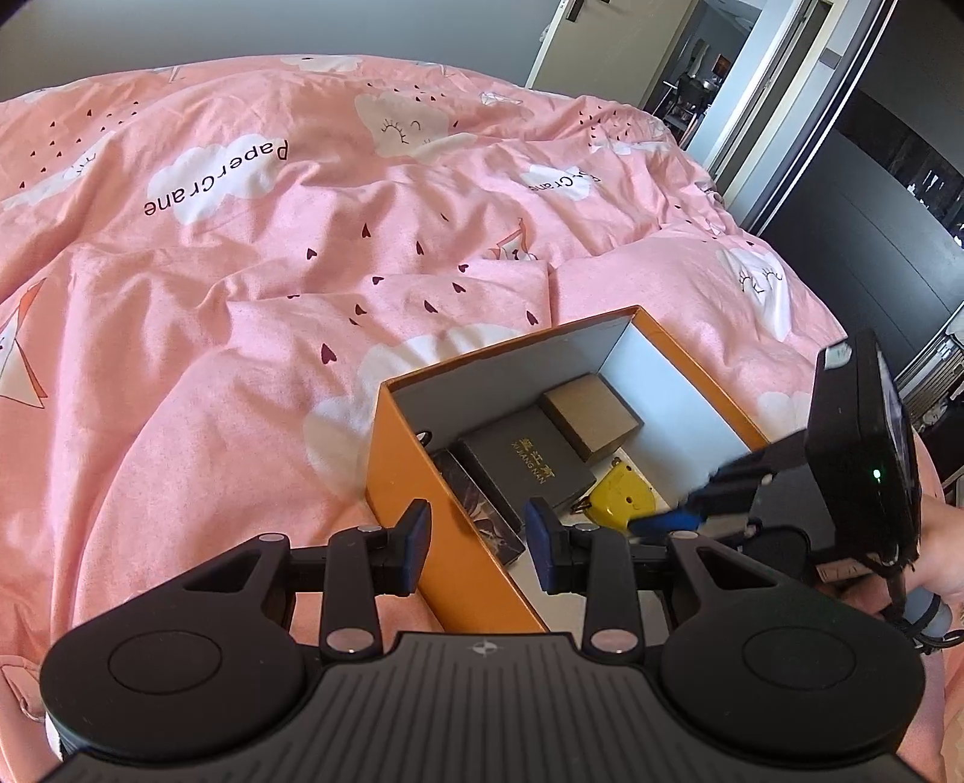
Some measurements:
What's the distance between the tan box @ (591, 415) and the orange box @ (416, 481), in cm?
17.5
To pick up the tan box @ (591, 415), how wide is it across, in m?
0.063
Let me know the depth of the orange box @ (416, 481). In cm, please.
20.2
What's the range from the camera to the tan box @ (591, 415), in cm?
33.4
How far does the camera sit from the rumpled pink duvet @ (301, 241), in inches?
14.7
